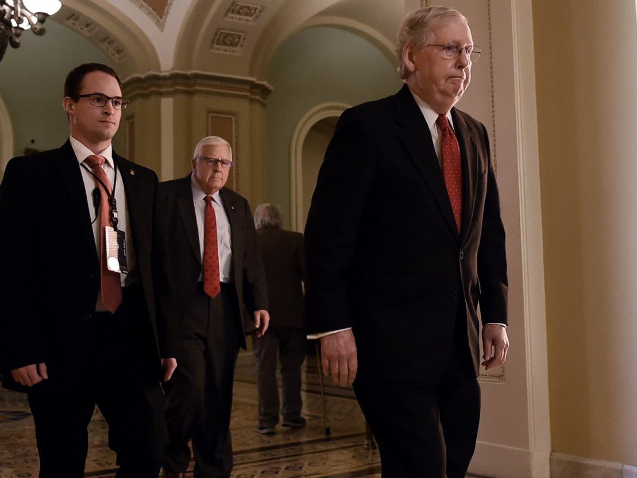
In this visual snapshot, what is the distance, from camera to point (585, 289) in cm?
358

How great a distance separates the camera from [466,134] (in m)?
2.03

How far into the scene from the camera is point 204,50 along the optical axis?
8.96 metres

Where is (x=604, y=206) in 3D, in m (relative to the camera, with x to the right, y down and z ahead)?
(1.23, -0.14, 3.52)

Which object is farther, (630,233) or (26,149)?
(26,149)

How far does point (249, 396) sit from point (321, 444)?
8.04 ft

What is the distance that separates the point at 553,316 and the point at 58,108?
779cm

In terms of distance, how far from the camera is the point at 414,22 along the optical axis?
6.32 feet

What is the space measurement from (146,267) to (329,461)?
7.84 feet

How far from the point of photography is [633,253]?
11.2 feet

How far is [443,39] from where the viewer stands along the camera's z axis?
188 cm

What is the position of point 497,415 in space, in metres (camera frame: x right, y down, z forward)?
(0.83, 0.81, 3.76)

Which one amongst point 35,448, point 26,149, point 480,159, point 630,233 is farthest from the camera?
point 26,149

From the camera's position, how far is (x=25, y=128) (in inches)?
383

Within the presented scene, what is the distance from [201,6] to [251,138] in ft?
5.15

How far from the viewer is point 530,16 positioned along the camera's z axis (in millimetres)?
3853

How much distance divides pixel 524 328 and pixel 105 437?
288cm

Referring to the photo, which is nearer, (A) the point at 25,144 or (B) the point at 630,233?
(B) the point at 630,233

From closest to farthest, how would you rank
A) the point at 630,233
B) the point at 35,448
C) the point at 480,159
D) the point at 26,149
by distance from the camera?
the point at 480,159 → the point at 630,233 → the point at 35,448 → the point at 26,149

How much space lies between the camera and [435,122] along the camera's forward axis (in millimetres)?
1972

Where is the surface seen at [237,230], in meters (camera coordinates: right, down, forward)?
(-0.37, -0.04, 3.73)

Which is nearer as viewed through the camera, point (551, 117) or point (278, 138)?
point (551, 117)

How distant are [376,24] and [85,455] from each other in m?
9.12
